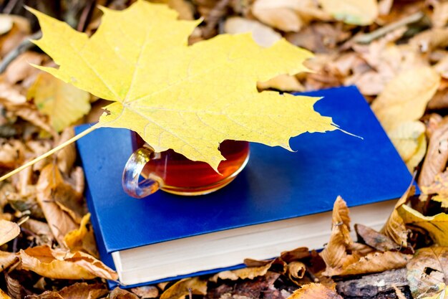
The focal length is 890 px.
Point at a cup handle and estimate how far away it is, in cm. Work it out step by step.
Position in the image: (136, 173)
Edges: (139, 148), (139, 198)
Size in the image = 198 - 148 = 50 px
Physical size ~ 3.2 cm
Depth = focal length * physical size / size in the image = 890 * 3.2 / 50 = 57.0 cm
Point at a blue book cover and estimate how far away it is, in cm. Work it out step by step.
Position in the image: (253, 184)
Edges: (90, 210), (396, 153)
Size in the image = sqrt((396 - 90)**2 + (210 - 153)**2) = 311 px
Physical size ~ 22.1 cm
Depth = focal length * physical size / size in the image = 890 * 22.1 / 311 = 63.2 cm
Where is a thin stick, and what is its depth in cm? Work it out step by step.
Position in the image: (388, 28)
Edges: (355, 41), (422, 13)
Size in the image = sqrt((422 - 355)**2 + (41 - 13)**2) = 73 px
Physical size ~ 7.1 cm
Depth = focal length * physical size / size in the image = 890 * 7.1 / 73 = 86.6 cm
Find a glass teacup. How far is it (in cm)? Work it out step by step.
Position in the image: (180, 171)
Edges: (123, 175), (245, 165)
Size in the image = sqrt((245 - 123)**2 + (175 - 165)**2) = 122 px
Physical size ~ 8.1 cm
Depth = focal length * physical size / size in the image = 890 * 8.1 / 122 = 59.1 cm
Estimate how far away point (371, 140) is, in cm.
66.4
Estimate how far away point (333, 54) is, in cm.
85.2
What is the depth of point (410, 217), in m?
0.601
